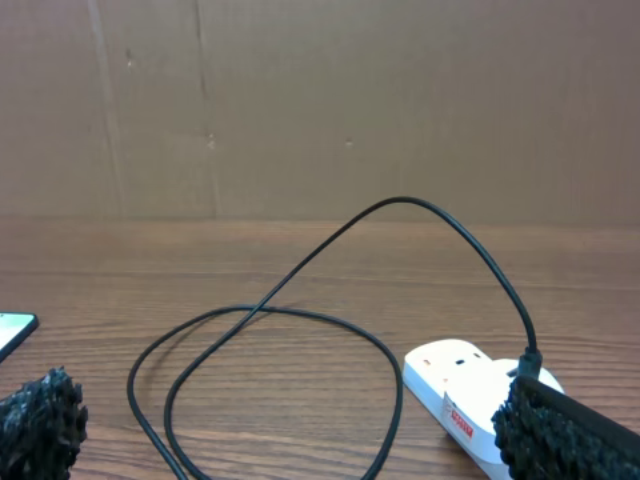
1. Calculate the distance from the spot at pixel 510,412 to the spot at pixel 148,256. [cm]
50.7 cm
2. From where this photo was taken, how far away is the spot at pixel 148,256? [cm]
53.3 cm
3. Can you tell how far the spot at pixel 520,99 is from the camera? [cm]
55.8 cm
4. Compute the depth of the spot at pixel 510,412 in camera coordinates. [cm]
9.6 cm
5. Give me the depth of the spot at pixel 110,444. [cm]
29.0 cm
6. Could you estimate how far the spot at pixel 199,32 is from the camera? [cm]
53.8 cm
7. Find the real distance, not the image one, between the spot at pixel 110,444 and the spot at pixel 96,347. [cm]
11.6 cm
